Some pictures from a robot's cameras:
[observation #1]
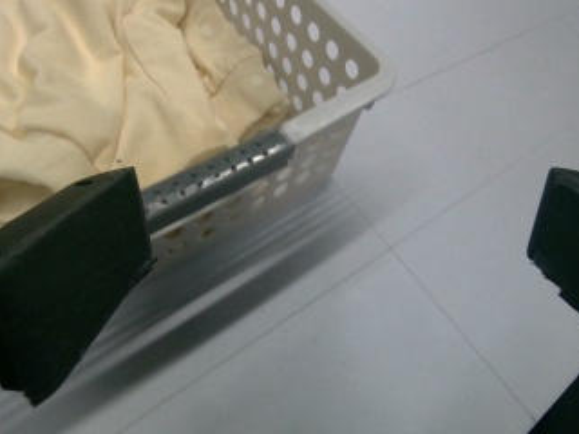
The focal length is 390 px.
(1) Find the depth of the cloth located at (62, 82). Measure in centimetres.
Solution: 19.9
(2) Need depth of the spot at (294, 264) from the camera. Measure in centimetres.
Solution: 20.9
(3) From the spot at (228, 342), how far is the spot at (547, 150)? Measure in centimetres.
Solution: 25.1
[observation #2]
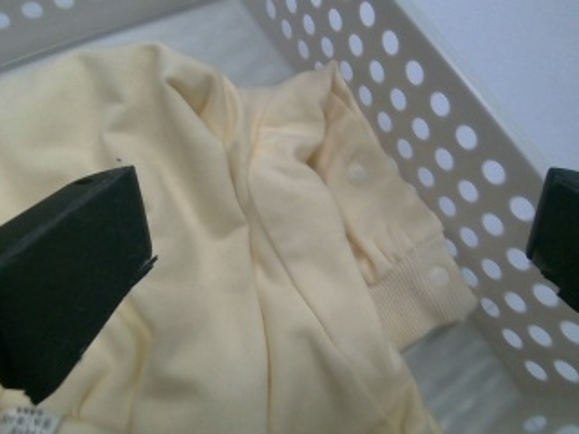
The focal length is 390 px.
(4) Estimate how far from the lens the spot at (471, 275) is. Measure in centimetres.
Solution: 16.3
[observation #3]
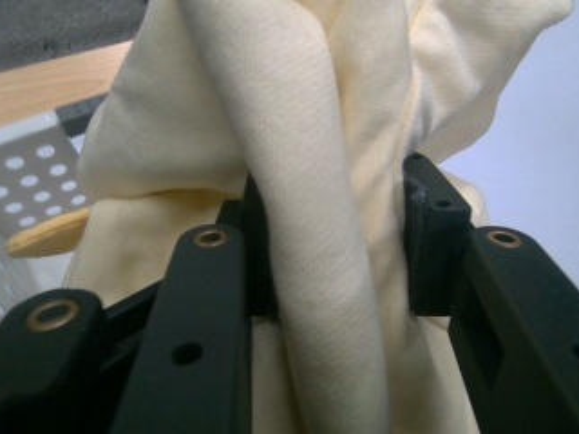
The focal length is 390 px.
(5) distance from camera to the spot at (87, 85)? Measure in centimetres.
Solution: 35.2
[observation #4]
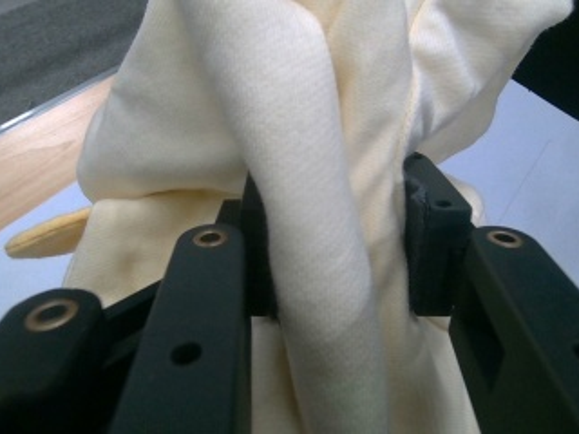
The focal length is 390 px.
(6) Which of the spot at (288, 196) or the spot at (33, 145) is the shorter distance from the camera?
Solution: spot at (288, 196)
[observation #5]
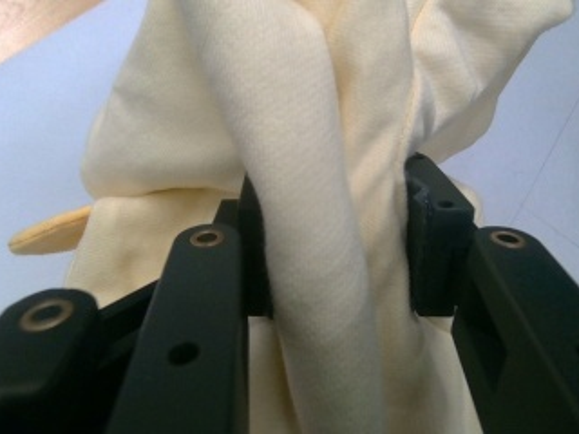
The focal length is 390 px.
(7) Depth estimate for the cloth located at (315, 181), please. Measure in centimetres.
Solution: 7.6
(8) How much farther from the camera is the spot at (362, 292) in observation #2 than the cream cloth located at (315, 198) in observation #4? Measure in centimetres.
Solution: 7.3
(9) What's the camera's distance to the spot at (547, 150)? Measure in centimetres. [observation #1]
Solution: 26.9
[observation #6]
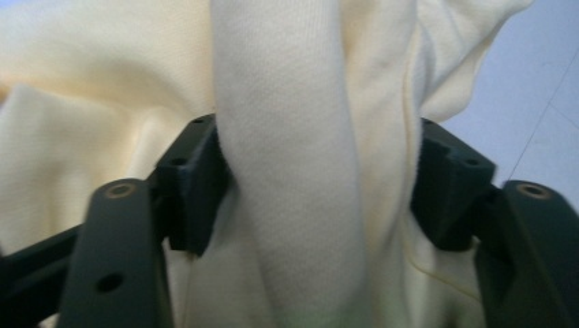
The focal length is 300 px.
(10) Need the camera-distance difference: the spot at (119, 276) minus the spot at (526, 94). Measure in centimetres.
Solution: -10.5
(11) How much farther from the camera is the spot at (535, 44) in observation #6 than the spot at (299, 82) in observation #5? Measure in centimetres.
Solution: 8.9
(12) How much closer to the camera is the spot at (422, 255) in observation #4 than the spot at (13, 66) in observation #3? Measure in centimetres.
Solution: 106.8
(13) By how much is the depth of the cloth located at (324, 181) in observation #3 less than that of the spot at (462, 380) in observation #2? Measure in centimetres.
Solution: 9.9
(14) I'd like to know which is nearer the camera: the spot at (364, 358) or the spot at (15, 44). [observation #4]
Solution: spot at (364, 358)
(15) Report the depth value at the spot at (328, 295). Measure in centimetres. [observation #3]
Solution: 7.2
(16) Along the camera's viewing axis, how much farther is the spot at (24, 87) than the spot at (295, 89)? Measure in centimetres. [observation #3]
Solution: 27.3
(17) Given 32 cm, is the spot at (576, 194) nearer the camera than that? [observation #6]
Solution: Yes.
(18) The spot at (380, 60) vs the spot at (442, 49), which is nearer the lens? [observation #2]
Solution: spot at (442, 49)
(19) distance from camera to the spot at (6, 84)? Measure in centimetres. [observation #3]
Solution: 34.4
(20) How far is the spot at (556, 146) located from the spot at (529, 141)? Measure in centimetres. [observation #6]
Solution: 1.7
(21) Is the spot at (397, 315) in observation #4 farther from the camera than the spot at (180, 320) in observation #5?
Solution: Yes.
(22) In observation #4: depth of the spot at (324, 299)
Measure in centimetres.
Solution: 7.4
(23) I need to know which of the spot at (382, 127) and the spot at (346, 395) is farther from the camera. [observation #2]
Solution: spot at (382, 127)
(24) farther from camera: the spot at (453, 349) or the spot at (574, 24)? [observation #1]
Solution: spot at (574, 24)
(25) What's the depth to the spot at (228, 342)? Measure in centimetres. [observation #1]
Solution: 18.7
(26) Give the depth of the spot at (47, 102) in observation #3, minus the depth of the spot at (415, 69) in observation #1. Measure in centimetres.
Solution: 4.4
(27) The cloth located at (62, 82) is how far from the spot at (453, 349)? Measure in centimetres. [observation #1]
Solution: 23.7
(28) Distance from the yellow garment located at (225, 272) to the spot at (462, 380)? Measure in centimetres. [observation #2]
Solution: 11.6
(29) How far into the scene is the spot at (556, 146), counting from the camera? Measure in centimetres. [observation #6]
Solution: 15.3
